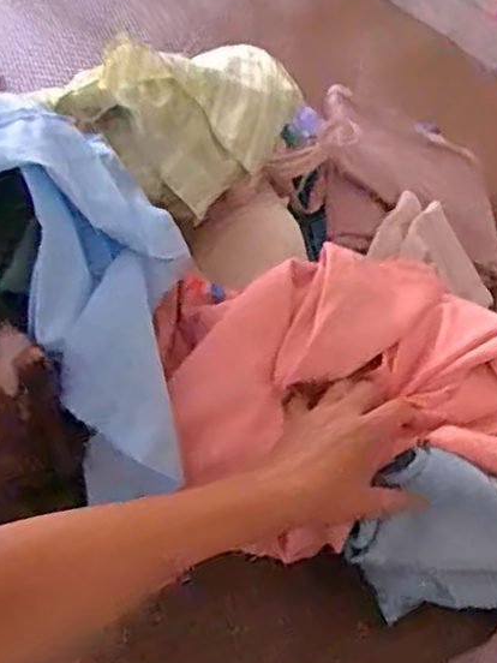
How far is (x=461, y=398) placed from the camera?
23.07 inches

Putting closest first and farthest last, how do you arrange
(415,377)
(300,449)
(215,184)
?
(300,449), (415,377), (215,184)

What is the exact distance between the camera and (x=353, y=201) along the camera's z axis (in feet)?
2.435

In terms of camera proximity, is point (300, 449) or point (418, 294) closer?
point (300, 449)

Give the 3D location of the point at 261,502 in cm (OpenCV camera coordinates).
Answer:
(0.8, 10.7, 49.7)

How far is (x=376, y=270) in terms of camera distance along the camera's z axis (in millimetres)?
635

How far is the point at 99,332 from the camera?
56.8cm

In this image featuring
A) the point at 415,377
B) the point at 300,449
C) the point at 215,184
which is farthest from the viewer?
the point at 215,184

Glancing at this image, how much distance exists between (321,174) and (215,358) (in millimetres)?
249

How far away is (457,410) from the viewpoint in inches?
23.02

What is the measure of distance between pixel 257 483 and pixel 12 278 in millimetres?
223

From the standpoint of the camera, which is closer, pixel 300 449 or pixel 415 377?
pixel 300 449

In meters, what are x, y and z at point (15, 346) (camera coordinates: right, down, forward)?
(-0.157, 0.012, 0.573)

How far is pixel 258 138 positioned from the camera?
2.267ft

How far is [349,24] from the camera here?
3.725 ft

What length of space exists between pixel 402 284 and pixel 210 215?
0.539 ft

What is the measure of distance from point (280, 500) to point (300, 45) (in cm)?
83.6

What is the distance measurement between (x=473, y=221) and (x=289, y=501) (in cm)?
44.5

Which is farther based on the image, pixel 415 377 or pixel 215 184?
pixel 215 184

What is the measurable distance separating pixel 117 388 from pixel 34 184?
141mm

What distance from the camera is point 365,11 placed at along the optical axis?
3.692 ft

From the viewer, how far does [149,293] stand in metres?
0.584

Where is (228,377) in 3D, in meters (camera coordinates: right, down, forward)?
(-0.013, 0.035, 0.590)
